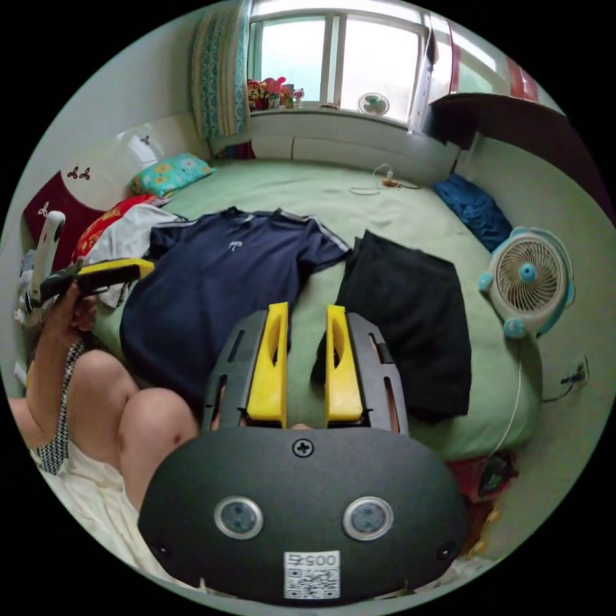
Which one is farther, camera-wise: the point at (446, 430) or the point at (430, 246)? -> The point at (430, 246)
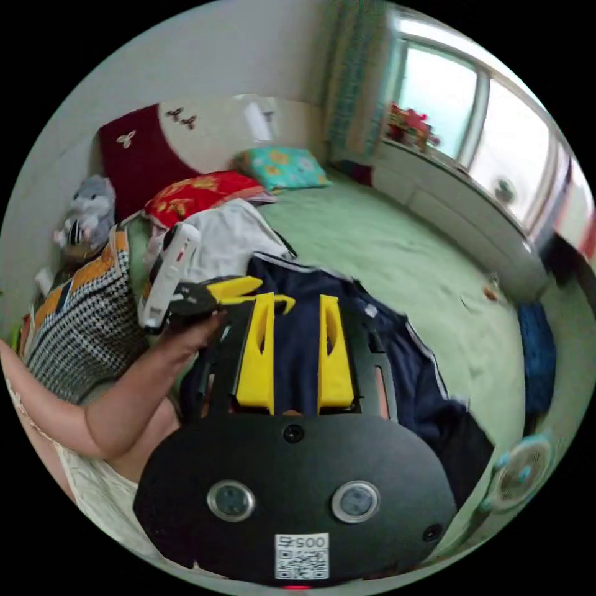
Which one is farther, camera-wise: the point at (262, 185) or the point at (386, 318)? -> The point at (262, 185)
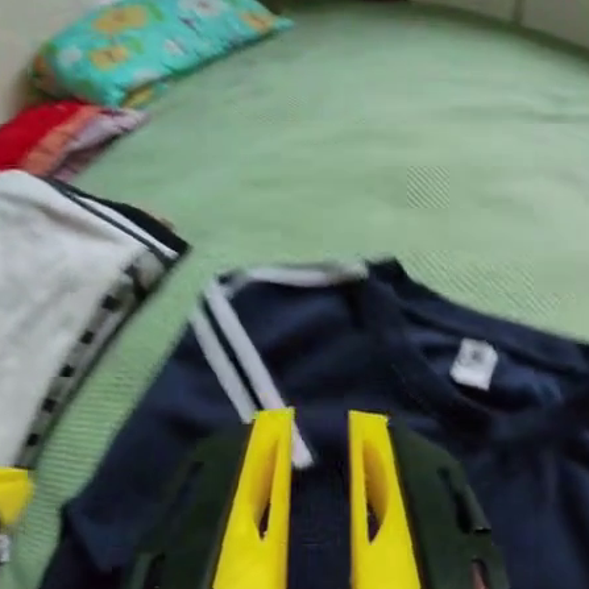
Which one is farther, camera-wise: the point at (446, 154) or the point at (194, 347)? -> The point at (446, 154)
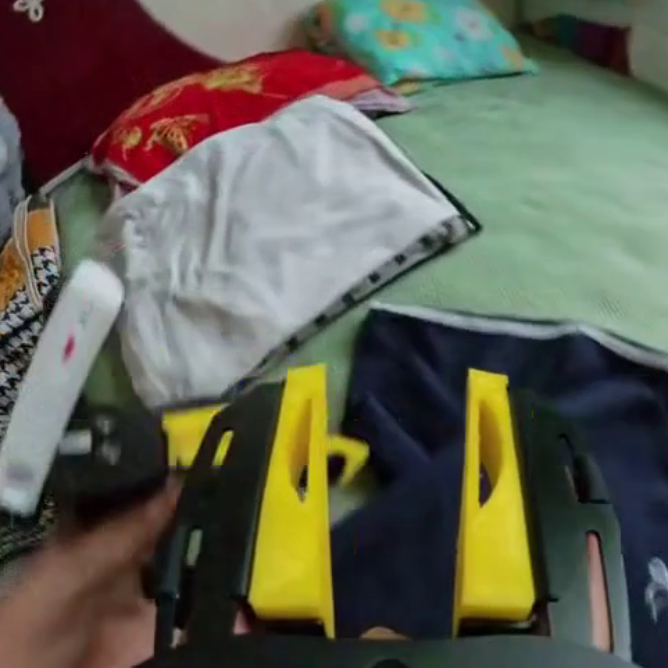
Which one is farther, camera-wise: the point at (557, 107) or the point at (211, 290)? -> The point at (557, 107)
